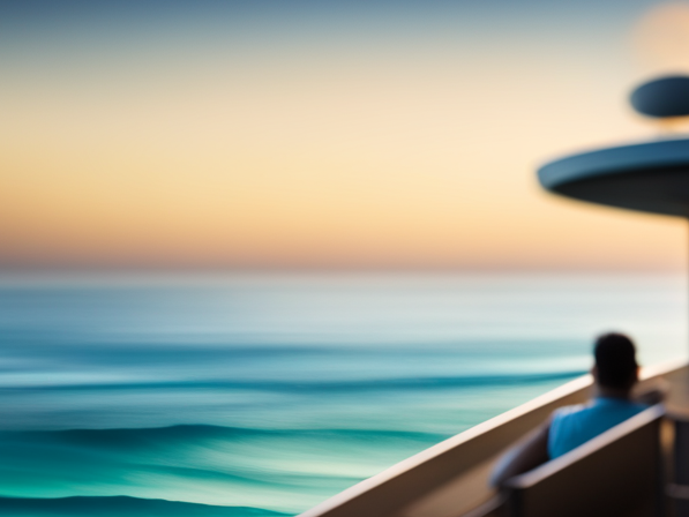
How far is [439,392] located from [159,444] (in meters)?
11.3

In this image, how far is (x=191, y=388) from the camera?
25.6 metres

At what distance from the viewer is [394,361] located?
109 ft

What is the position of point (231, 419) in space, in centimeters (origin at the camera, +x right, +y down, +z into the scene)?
(-342, 488, 2048)

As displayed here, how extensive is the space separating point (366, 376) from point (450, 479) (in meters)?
25.1

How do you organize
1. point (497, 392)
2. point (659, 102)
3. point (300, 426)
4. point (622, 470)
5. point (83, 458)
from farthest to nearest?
1. point (497, 392)
2. point (300, 426)
3. point (83, 458)
4. point (659, 102)
5. point (622, 470)

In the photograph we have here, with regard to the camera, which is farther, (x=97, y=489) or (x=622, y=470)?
(x=97, y=489)

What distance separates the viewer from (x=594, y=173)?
4.07m

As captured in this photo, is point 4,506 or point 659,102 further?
point 4,506

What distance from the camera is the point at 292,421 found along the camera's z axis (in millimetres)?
19150

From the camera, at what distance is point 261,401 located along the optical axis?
74.5 ft

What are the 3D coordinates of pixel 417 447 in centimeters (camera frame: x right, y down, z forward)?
(174, 452, 1603)

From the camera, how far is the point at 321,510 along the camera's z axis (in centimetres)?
254

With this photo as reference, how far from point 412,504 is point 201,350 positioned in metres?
34.3

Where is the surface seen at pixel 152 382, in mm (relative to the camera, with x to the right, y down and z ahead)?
(-7722, 5010, 27370)

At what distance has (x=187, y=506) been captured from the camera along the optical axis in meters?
11.7

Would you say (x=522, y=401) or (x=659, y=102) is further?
(x=522, y=401)

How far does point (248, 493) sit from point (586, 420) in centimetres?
1076

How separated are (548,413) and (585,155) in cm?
172

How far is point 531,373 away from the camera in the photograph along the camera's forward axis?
83.9 ft

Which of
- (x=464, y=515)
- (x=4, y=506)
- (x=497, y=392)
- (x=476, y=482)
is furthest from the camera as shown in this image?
(x=497, y=392)

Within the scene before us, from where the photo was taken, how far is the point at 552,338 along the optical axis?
124ft

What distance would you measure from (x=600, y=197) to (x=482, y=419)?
46.7 ft
